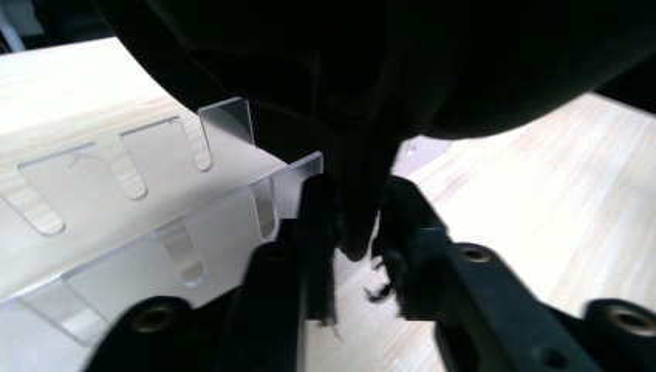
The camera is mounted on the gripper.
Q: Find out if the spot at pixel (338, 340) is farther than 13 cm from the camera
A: Yes
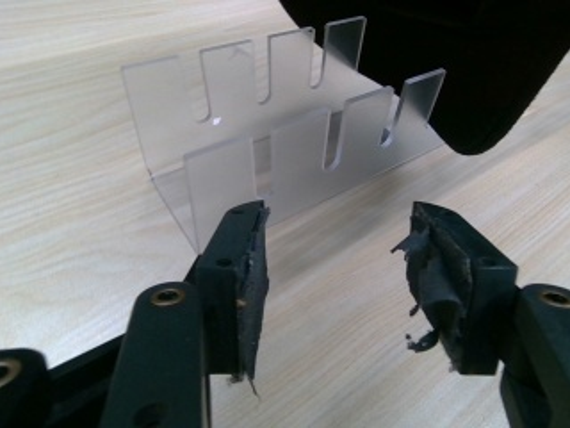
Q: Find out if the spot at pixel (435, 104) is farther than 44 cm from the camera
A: No
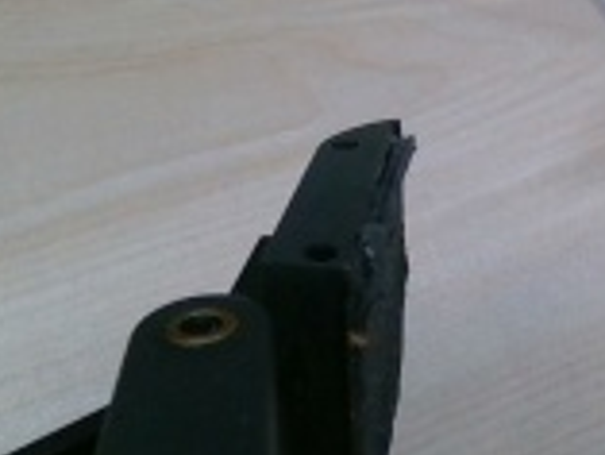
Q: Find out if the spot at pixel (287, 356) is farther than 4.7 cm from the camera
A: Yes
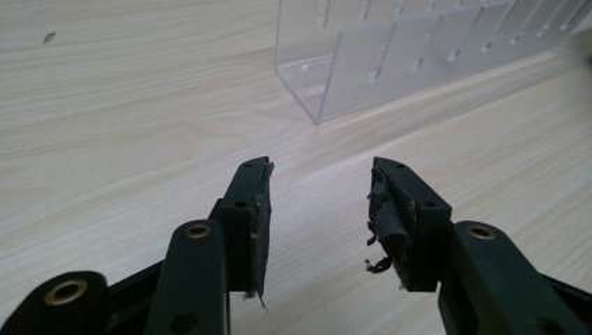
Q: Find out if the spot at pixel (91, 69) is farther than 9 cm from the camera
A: Yes
